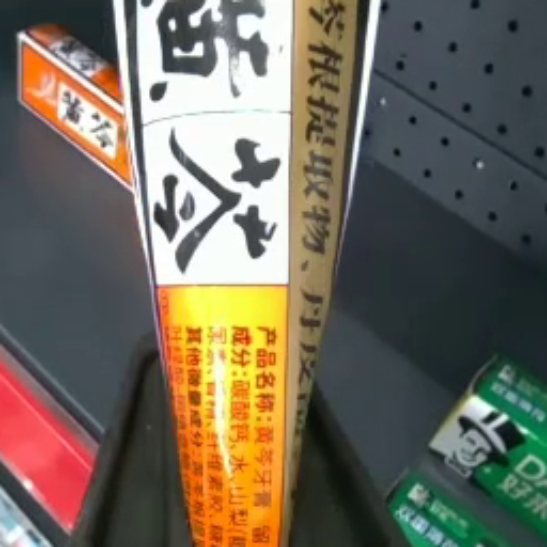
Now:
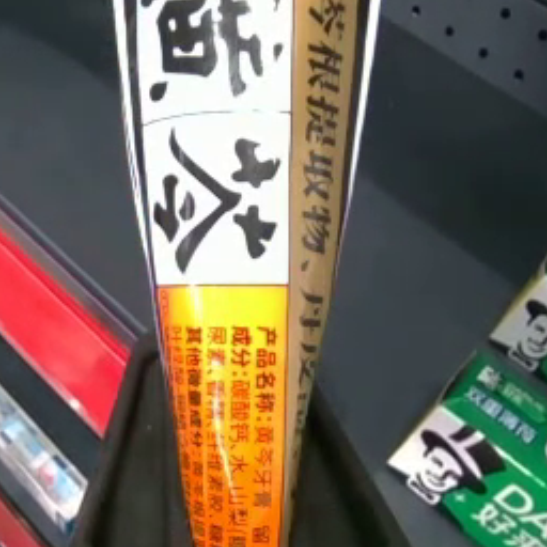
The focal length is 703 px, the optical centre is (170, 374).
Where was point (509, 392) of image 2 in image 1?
[436, 509]
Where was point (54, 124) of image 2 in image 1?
[33, 238]
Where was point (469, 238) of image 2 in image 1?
[412, 348]
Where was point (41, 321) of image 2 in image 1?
[16, 426]
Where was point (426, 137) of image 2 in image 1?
[375, 251]
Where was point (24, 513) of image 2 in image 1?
out of view
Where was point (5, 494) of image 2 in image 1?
out of view
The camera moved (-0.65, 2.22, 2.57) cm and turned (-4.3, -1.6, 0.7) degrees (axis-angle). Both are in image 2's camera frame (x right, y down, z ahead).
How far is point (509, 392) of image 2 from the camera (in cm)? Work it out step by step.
Same point in image 1: (436, 509)
Lens distortion: small
Without the rotation = (436, 509) rotated by (4.3, 1.6, -0.7) degrees = (457, 453)
Parallax in y = 453 - 392 = 61 px
Pixels from centre = 453 - 374 = 79 px
Depth = (focal length * move down - pixels from centre * move ahead) / parallax = (703 * 2.22 - 79 * 2.57) / 61 = (1560.66 - 203.03) / 61 = 1357.63 / 61 = 22.3 cm
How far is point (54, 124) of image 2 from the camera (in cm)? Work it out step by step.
Same point in image 1: (33, 238)
Lens distortion: small
Without the rotation = (33, 238) rotated by (4.3, 1.6, -0.7) degrees = (49, 185)
Parallax in y = 185 - 124 = 61 px
Pixels from centre = 185 - 374 = -189 px
Depth = (focal length * move down - pixels from centre * move ahead) / parallax = (703 * 2.22 - (-189) * 2.57) / 61 = (1560.66 - (-485.73)) / 61 = 2046.39 / 61 = 33.5 cm
